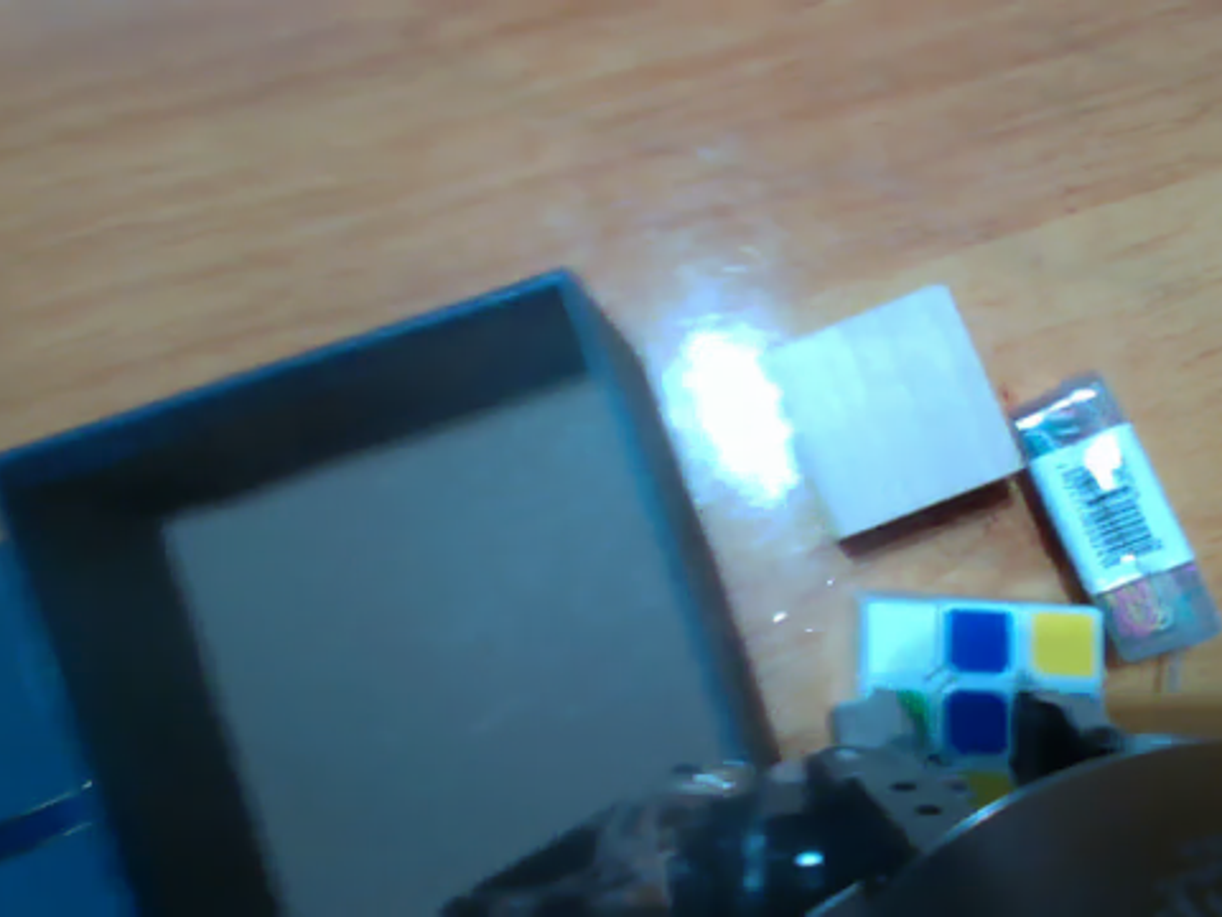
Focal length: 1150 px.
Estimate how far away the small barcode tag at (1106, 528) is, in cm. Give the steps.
Real size ≈ 3.3 cm
Endpoints: (1064, 549), (1167, 498)
Size in pixels = sqrt((1167 - 1064)^2 + (549 - 498)^2) = 115 px
Distance = focal length * real size / size in pixels = 1150 * 3.3 / 115 = 33.0 cm
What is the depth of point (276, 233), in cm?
40.4
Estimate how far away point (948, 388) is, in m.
0.345
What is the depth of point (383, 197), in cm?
40.3
